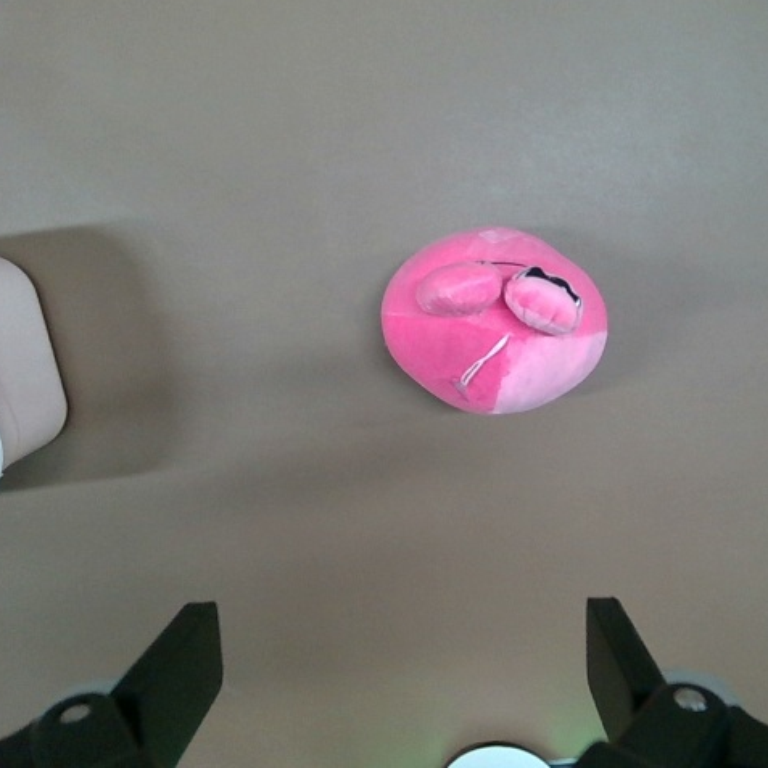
> Please work out how wide the plush is. A rough figure will do.
17 cm
> If I'm looking through this camera, how far away is the plush? A rough figure will do.
45 cm
